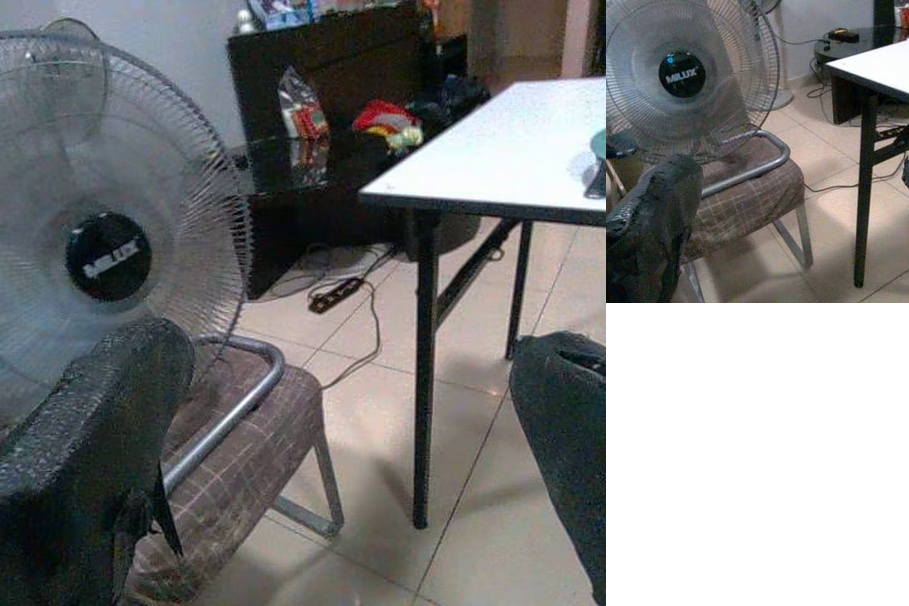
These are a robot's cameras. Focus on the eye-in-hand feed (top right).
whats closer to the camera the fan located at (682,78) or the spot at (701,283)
fan located at (682,78)
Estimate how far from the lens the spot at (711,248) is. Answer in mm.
770
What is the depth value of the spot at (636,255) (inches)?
2.6
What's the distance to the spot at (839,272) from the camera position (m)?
0.934
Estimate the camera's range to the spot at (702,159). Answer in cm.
76.1
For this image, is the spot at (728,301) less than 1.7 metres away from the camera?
Yes.
